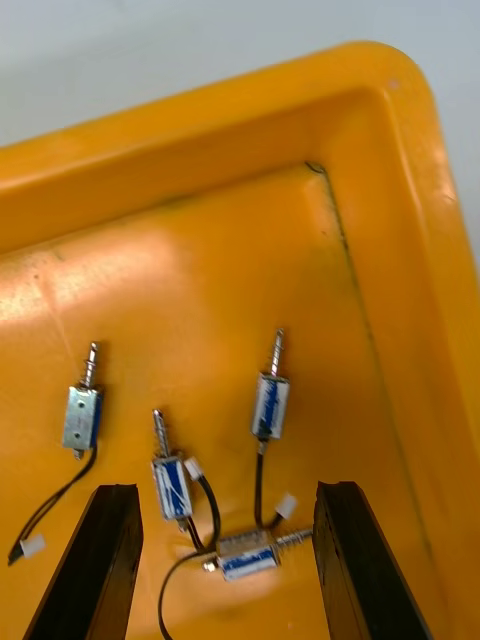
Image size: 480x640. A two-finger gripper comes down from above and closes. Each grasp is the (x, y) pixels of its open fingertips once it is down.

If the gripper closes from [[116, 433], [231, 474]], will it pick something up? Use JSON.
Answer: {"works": true}

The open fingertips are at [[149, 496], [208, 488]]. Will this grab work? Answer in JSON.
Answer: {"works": true}

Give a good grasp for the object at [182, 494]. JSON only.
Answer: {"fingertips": [[135, 463], [208, 450]]}

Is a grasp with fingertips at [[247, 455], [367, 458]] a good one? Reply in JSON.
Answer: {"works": false, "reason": "slips"}

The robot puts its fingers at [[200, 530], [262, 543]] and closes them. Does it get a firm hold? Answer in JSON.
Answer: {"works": false, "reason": "misses"}

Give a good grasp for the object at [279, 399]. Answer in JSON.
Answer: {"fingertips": [[229, 411], [299, 421]]}

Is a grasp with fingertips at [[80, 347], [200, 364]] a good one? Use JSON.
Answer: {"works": false, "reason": "slips"}

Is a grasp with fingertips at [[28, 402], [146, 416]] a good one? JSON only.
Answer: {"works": true}

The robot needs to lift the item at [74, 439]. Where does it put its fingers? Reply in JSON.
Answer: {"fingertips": [[51, 397], [124, 408]]}

